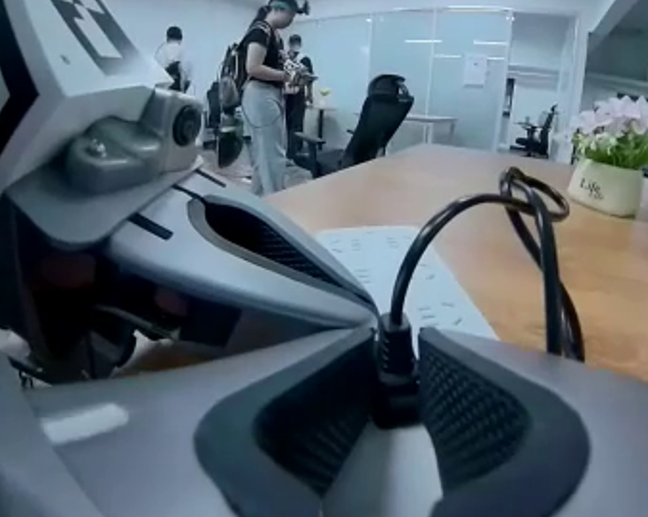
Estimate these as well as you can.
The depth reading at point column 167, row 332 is 0.103 m.
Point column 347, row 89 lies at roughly 4.066 m from the camera.
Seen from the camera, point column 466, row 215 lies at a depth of 0.339 m.
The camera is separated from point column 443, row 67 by 3.081 m.
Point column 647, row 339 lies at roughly 0.127 m from the camera.
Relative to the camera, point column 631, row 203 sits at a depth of 0.284 m.
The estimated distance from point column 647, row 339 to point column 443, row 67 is 4.151 m.
